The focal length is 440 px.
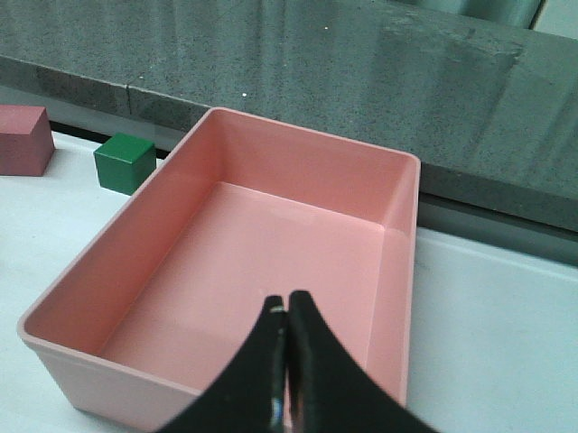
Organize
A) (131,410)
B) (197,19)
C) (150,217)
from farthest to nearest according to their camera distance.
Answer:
(197,19), (150,217), (131,410)

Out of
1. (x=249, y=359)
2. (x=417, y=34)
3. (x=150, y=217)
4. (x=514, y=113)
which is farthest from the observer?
(x=417, y=34)

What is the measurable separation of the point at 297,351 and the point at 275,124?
0.420 m

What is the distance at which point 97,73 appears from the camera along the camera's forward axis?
542 mm

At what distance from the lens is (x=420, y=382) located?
0.391 m

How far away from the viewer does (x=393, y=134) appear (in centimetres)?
52.8

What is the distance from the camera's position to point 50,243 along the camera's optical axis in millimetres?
462

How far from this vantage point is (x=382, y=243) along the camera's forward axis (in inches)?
20.14

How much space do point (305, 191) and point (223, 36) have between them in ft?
1.032

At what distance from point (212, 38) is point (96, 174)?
0.279 metres

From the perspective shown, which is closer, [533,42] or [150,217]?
[150,217]

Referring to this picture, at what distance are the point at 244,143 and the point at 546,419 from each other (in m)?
0.394

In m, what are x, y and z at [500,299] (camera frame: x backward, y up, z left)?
(-0.477, -0.099, -0.228)

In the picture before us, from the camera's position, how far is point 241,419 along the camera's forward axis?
63 millimetres

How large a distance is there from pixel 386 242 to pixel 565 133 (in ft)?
1.003

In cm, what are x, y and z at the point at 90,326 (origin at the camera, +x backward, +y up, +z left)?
(-34.7, -9.3, 15.1)

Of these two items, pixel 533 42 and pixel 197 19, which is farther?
pixel 533 42

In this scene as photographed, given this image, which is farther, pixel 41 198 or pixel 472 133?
pixel 472 133

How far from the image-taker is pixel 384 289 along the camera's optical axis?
42.7 centimetres

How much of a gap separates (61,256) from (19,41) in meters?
0.315

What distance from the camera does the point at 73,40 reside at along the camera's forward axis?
604mm

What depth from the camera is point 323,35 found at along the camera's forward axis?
0.757 m

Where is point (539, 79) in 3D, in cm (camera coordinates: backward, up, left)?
(-73.2, 20.6, -41.4)
